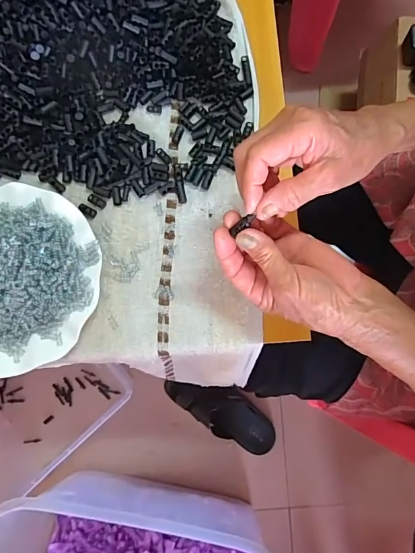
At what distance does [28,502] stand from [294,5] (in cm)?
111.5

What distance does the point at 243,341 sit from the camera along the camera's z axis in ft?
1.292

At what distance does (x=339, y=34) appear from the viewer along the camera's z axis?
1.000 m

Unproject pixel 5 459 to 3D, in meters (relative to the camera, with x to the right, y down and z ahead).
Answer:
(-0.386, 0.351, 0.822)

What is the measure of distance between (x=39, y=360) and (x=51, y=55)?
31.7 centimetres

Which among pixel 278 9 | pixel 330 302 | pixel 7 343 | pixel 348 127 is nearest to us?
pixel 348 127

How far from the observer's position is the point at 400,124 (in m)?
0.295

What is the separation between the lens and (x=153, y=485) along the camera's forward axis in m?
0.809

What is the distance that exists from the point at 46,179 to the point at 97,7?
0.190 metres

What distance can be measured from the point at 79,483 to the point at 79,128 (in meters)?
0.633

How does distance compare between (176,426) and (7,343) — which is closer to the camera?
(7,343)

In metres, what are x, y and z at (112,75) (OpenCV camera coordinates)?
(-0.103, -0.225, 0.436)

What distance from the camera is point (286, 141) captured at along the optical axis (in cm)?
27.5

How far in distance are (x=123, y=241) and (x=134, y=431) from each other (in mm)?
561

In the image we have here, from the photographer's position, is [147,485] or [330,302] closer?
[330,302]

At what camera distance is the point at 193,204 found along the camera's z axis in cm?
41.7

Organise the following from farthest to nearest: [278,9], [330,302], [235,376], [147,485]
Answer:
[278,9]
[147,485]
[235,376]
[330,302]

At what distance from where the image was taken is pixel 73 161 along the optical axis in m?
0.423

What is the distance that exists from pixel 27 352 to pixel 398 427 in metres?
0.410

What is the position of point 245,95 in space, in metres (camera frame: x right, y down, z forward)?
(0.044, -0.203, 0.425)

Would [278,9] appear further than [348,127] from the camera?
Yes

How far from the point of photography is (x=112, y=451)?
834 mm

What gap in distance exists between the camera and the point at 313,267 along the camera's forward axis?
0.329 metres
